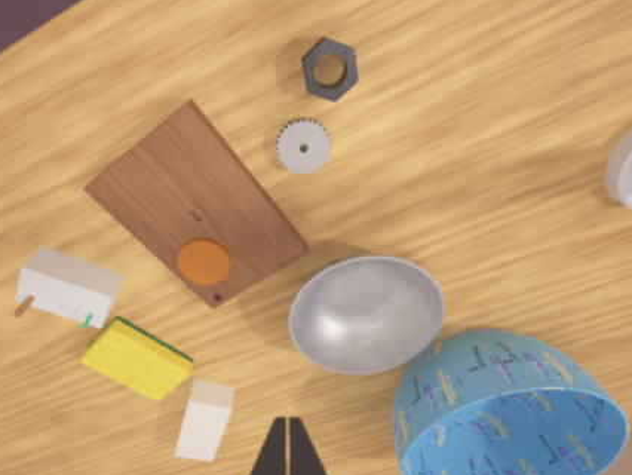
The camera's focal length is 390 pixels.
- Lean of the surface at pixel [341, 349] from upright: 35 deg
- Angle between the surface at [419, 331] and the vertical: 28 deg
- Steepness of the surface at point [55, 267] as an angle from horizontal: 90 deg
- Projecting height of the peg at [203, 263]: 6mm
